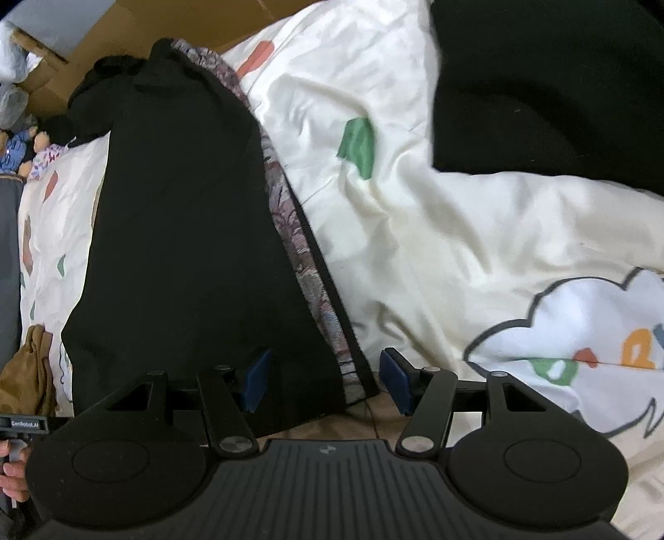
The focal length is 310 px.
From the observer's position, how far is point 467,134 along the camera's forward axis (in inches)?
6.21

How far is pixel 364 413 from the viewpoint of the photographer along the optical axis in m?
0.16

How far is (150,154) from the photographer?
0.30m

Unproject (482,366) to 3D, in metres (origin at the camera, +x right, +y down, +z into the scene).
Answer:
(0.077, 0.042, 0.138)

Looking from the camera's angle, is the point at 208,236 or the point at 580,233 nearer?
the point at 580,233

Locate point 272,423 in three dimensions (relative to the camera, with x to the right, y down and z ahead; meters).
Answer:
(-0.035, 0.087, 0.177)

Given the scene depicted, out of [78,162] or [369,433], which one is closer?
[369,433]

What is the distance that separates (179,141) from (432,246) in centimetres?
27.3

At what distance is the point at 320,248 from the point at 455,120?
12.0 cm

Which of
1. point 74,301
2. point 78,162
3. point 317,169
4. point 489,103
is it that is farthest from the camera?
point 78,162

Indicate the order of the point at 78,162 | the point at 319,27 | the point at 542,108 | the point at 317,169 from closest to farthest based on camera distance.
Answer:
the point at 542,108, the point at 317,169, the point at 319,27, the point at 78,162

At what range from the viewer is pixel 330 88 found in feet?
0.72

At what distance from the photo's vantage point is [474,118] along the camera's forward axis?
153 mm

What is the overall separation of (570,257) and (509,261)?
0.04 meters

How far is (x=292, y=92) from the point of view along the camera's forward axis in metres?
0.24

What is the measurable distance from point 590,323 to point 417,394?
10.9cm

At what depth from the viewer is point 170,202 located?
0.27m

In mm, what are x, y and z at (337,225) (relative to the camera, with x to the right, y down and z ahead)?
(5, -36, 195)

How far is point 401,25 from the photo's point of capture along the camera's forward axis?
21.2 centimetres

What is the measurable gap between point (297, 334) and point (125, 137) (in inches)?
15.06

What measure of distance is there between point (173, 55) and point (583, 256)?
47.7 cm

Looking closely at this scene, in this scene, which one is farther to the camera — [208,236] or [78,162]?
[78,162]

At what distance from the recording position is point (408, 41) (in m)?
0.21
